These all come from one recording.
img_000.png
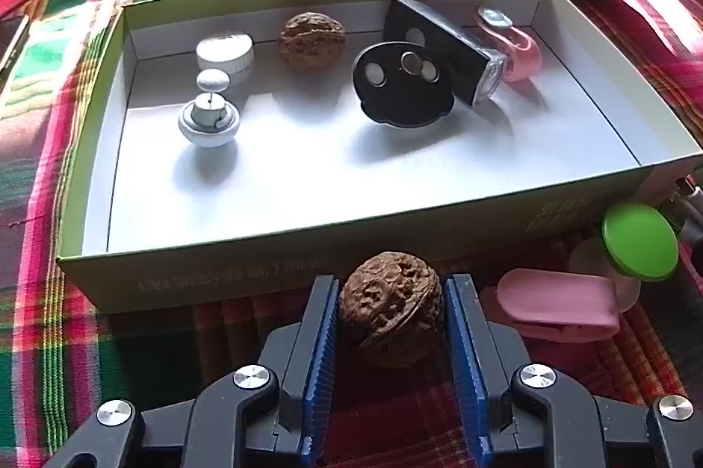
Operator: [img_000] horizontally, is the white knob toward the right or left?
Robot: left
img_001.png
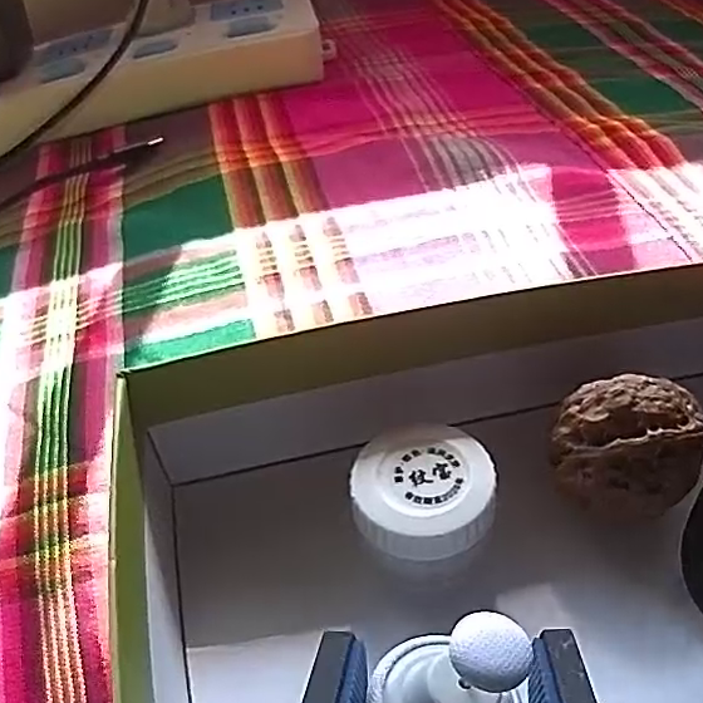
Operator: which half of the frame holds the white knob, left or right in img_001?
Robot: right
